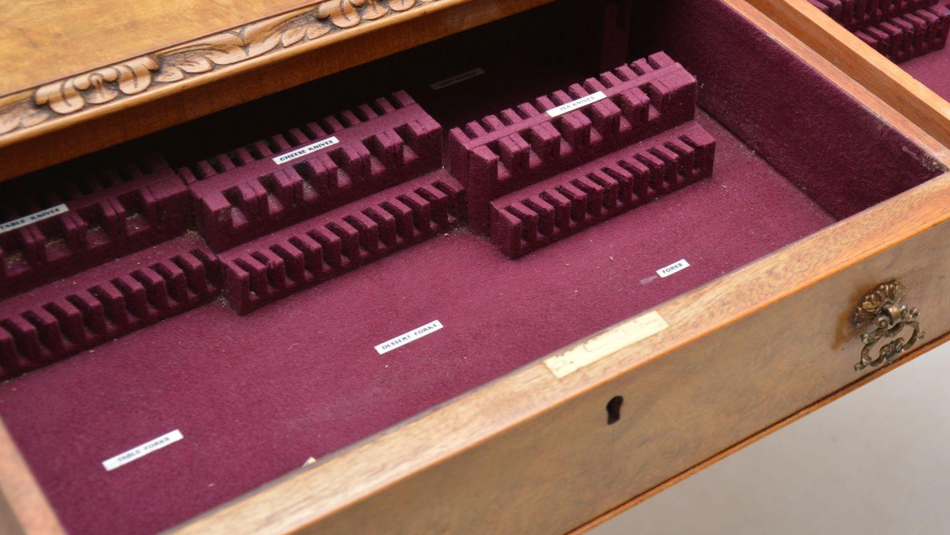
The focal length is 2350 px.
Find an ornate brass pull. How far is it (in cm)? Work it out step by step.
Pixel: (885, 324)
Edge pixels: (880, 366), (891, 280)
Size in pixels = √((891 - 880)² + (366 - 280)²) = 87 px
Actual size ≈ 5.5 cm
Distance from the camera = focal length × actual size / size in pixels = 2350 × 5.5 / 87 = 148.6 cm
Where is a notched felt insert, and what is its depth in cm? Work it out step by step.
Pixel: (315, 174)
Edge pixels: (196, 211), (438, 126)
Size in pixels = √((438 - 196)² + (211 - 126)²) = 256 px
Actual size ≈ 17.0 cm
Distance from the camera = focal length × actual size / size in pixels = 2350 × 17.0 / 256 = 156.1 cm
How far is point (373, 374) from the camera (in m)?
1.496
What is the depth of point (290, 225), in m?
1.557
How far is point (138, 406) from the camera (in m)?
1.463
